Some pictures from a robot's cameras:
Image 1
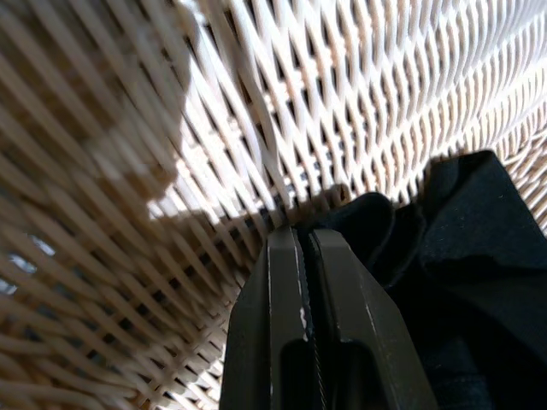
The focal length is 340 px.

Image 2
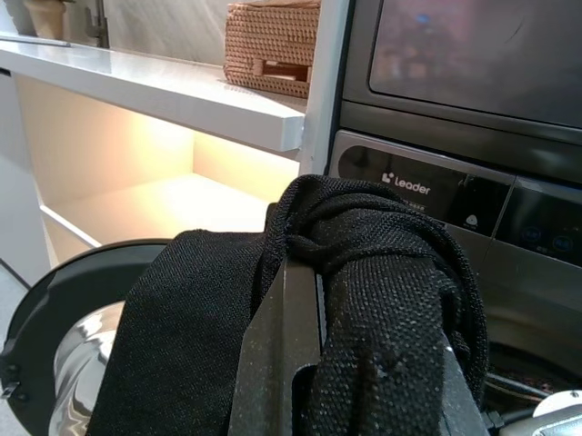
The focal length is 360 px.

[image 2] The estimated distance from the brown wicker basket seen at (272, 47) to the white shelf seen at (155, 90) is nineteen centimetres.
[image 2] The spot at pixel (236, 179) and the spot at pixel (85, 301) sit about eighty-two centimetres from each other.
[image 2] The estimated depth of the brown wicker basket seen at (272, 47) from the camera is fifty-four centimetres.
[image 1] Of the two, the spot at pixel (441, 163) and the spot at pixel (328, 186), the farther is the spot at pixel (441, 163).
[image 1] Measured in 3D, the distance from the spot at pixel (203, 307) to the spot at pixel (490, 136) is seventeen centimetres.
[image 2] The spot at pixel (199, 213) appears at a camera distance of one hundred one centimetres.
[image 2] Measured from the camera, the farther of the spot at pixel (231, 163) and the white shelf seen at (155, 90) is the spot at pixel (231, 163).
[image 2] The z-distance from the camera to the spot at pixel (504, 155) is thirty-two centimetres.
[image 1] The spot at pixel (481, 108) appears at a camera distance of seventeen centimetres.
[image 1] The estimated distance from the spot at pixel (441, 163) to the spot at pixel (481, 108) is four centimetres.
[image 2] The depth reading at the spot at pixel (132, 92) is fifty centimetres.
